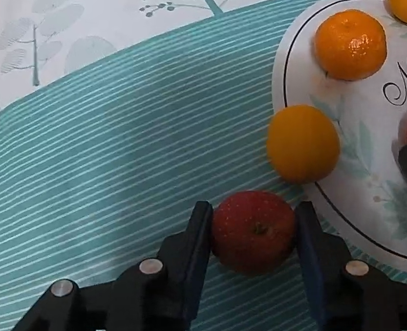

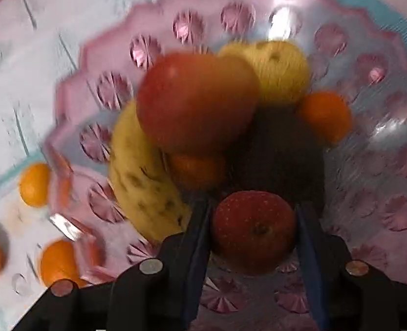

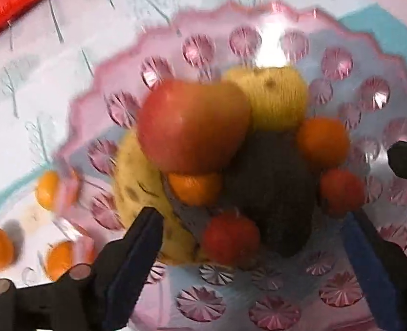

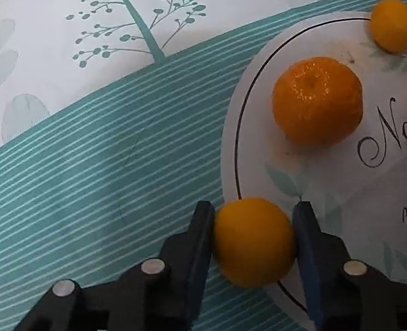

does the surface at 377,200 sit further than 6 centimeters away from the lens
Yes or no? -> Yes
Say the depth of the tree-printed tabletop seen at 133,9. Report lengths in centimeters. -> ~16.5 centimeters
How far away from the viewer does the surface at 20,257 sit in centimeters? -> ~13.0 centimeters
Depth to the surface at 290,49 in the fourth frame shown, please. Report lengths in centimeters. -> ~15.2 centimeters
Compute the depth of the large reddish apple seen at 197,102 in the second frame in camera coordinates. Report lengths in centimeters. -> ~14.3 centimeters
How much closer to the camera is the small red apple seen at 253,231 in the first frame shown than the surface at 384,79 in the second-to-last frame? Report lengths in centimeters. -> 10.0 centimeters
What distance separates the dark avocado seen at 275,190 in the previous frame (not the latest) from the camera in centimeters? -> ~17.8 centimeters
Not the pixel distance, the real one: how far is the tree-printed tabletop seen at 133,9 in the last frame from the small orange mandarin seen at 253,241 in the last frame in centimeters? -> ~15.1 centimeters
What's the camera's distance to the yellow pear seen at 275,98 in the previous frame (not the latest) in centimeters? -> ~18.8 centimeters
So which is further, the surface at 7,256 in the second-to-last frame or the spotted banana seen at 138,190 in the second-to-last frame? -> The surface at 7,256 in the second-to-last frame
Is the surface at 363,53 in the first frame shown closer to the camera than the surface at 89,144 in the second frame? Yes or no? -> Yes
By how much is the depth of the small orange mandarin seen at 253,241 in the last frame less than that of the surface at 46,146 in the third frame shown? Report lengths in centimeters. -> 18.3 centimeters
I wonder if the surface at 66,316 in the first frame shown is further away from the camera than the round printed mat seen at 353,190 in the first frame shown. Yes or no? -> No
